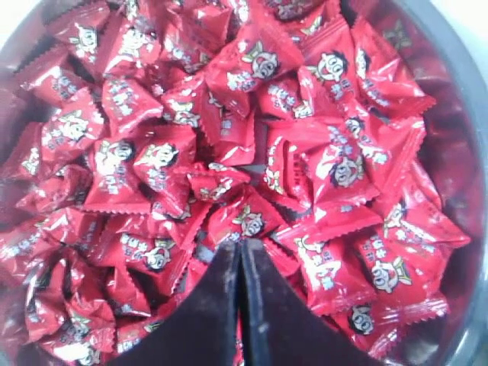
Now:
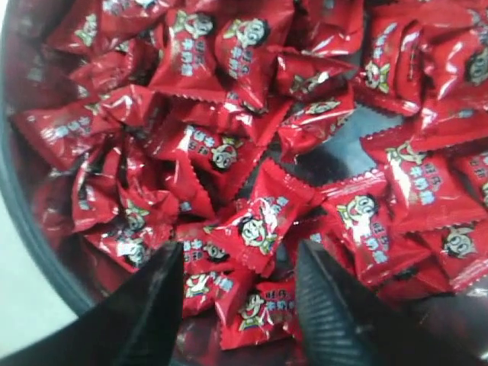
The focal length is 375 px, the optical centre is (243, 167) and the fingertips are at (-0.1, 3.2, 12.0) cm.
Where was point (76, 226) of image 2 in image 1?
[30, 337]
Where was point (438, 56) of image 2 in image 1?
[311, 165]
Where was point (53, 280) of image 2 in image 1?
out of view
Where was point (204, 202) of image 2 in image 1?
[142, 303]
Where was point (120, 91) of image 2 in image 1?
[57, 214]
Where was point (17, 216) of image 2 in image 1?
out of view
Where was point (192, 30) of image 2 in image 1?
[113, 157]
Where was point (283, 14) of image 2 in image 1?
[187, 139]
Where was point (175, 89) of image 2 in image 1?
[107, 205]
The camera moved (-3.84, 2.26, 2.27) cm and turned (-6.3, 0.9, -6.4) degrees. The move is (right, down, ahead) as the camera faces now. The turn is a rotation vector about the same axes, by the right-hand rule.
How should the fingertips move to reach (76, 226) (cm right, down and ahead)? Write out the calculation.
In image 1: (30, 337)
Lens distortion: small
With the camera's turn undone = (30, 337) rotated by (6.3, -0.9, 6.4) degrees = (16, 267)
Parallax in x = 16 - 76 = -60 px
Pixels from centre = 16 - 243 = -227 px
Depth = (focal length × move right - pixels from centre × move ahead) / parallax = (375 × (-3.84) - (-227) × 2.27) / (-60) = (-1440 - (-515.29)) / (-60) = -924.71 / (-60) = 15.4 cm
Right of the camera = (x - centre x) × depth / focal length = (76 - 243) × 15.4 / 375 = -6.9 cm
Down from the camera = (y - centre y) × depth / focal length = (226 - 167) × 15.4 / 375 = 2.4 cm
From the fingertips = (right, down, depth) - fingertips = (-6.9, 2.4, 15.4) - (-0.1, 3.2, 12.0) = (-6.8, -0.8, 3.4) cm
Would closing now pinch that exact spot? no
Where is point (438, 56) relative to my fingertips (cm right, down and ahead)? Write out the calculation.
In image 1: (311, 165)
Lens distortion: small
With the camera's turn undone = (311, 165) rotated by (6.3, -0.9, 6.4) degrees = (307, 131)
Parallax in x = 307 - 438 = -131 px
Pixels from centre = 307 - 243 = 64 px
Depth = (focal length × move right - pixels from centre × move ahead) / parallax = (375 × (-3.84) - 64 × 2.27) / (-131) = (-1440 - 145.28) / (-131) = -1585.28 / (-131) = 12.1 cm
Right of the camera = (x - centre x) × depth / focal length = (438 - 243) × 12.1 / 375 = 6.3 cm
Down from the camera = (y - centre y) × depth / focal length = (56 - 167) × 12.1 / 375 = -3.6 cm
From the fingertips = (right, down, depth) - fingertips = (6.3, -3.6, 12.1) - (-0.1, 3.2, 12.0) = (6.4, -6.8, 0.1) cm
Would closing now pinch that exact spot? no
